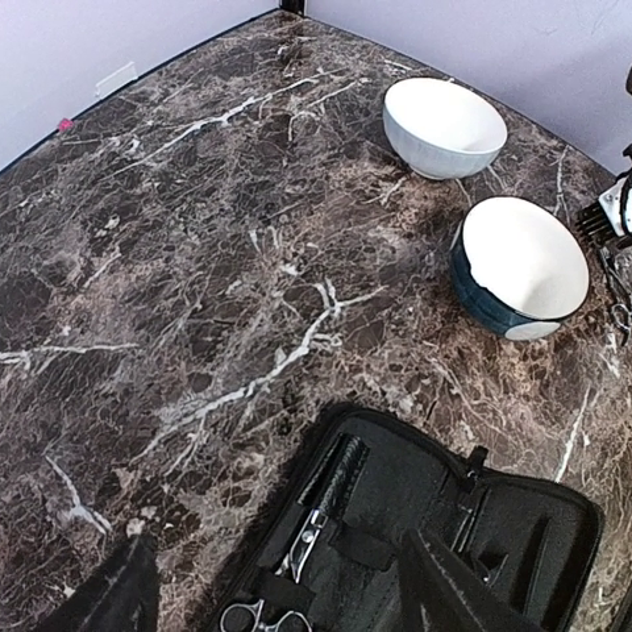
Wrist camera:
[request] Would turning the camera right reduce the error in centring the scissors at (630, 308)?
[reply] yes
[request] If a conveyor moved the scissors sideways until it reached the gripper, would it carry the scissors right or left in the camera image?
[reply] left
